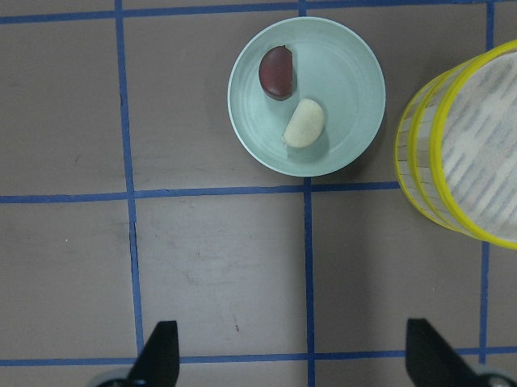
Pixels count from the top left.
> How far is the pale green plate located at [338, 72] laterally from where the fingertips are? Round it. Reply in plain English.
Looks like 9 cm right.
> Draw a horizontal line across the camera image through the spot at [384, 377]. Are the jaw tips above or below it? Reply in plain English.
In the camera image, the jaw tips are above the spot at [384, 377].
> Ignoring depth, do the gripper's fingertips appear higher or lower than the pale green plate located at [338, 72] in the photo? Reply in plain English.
The gripper's fingertips are lower in the photo.
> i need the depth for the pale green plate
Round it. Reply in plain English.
Its depth is about 49 cm.
